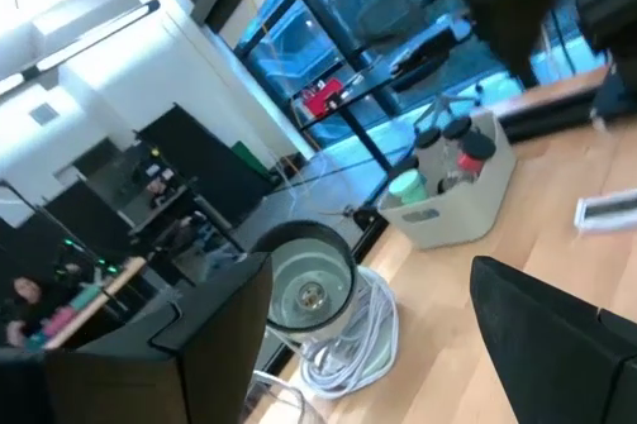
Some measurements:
1. How far off are the gripper fingertips from the small display seen at (630,204)?
~38.3 cm
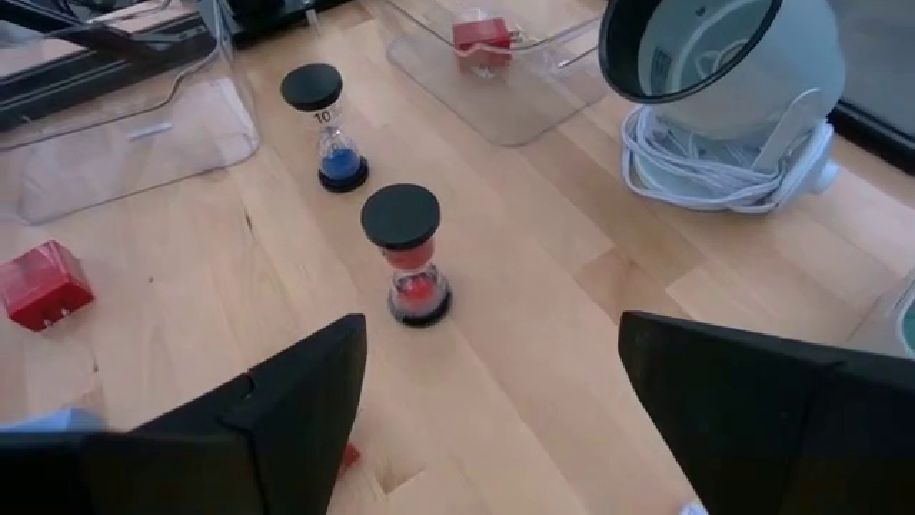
2. How far off are the gripper fingertips from the red sand timer seen at (402,212)?
~17.0 cm
